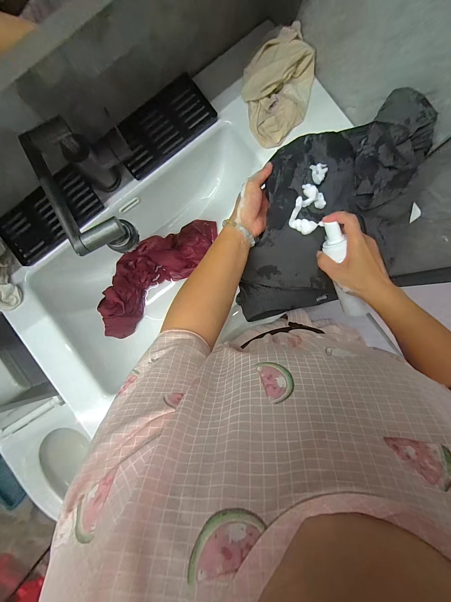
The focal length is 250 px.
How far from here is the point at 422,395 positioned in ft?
0.639

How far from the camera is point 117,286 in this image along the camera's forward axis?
2.020 feet

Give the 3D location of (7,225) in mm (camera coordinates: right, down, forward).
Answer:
(-449, -155, 519)

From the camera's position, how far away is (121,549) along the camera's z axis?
0.429 feet

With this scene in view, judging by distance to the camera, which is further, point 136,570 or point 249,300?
point 249,300

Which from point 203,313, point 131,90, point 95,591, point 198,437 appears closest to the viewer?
point 95,591

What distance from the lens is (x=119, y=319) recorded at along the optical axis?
0.605 meters

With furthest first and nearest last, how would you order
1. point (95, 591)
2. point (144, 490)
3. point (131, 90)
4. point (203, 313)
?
point (131, 90)
point (203, 313)
point (144, 490)
point (95, 591)

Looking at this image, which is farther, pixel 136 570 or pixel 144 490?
pixel 144 490

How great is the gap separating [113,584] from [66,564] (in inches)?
1.69

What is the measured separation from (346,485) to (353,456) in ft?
0.063

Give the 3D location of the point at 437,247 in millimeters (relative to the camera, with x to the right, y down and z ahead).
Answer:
(509, -129, 604)

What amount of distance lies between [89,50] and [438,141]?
0.546 metres

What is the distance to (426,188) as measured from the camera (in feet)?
1.787

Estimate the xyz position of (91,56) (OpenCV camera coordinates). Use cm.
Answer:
(-20.4, -37.1, 38.4)

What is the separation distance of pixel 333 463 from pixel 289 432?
3.1cm

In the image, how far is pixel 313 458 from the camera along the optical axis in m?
0.160

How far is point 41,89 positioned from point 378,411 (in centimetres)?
63.2

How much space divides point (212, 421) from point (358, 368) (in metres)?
0.133

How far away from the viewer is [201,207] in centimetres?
64.0

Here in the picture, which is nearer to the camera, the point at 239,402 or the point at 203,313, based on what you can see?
the point at 239,402

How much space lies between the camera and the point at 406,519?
0.139 metres

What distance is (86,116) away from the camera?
450 mm
